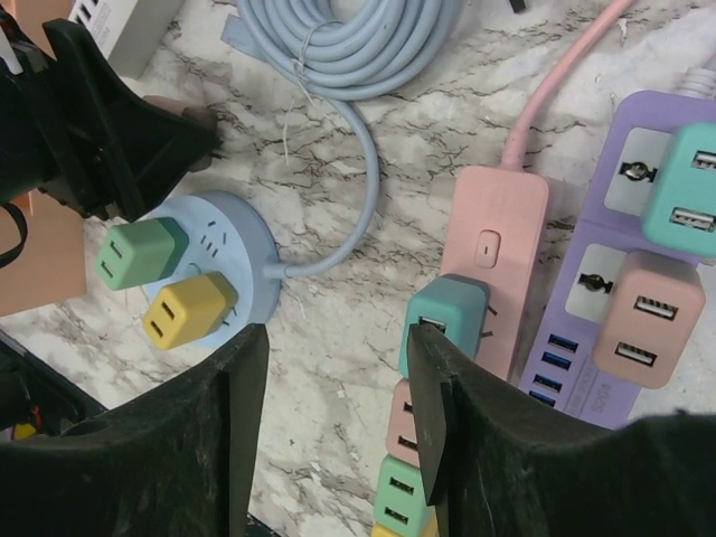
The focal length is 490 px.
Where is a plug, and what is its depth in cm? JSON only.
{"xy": [659, 299], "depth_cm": 16.0}
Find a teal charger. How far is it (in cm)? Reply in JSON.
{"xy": [712, 173], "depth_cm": 14.6}
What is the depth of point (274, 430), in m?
0.367
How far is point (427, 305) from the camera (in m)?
0.204
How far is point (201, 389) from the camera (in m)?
0.090
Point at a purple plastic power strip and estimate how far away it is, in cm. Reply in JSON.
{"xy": [596, 396], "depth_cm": 21.9}
